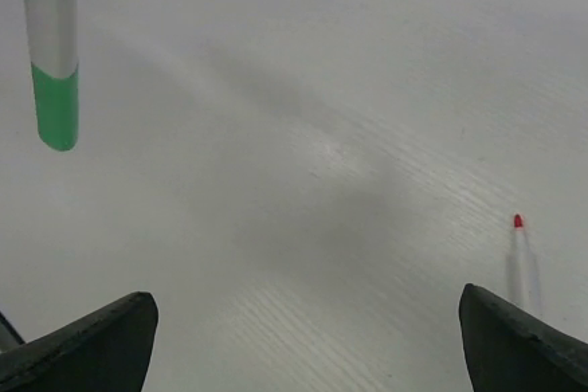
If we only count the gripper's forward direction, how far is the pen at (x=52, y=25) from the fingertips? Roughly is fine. Ignoring sideways offset, the pen at (x=52, y=25) is ahead of the fingertips along the gripper's axis by 2 inches.
